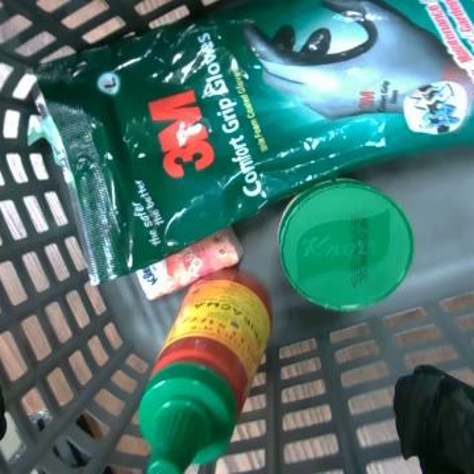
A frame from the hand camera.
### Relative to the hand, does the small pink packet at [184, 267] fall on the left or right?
left

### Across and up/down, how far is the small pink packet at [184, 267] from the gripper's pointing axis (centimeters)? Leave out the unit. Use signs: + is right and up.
-1.4, -7.6

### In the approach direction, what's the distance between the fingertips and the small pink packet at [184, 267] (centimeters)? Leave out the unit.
18.4

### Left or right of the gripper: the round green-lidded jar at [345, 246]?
right

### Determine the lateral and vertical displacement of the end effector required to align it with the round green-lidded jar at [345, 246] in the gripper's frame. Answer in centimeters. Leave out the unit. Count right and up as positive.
7.1, -2.6

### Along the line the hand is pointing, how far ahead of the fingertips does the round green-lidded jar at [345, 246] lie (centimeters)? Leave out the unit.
12.0

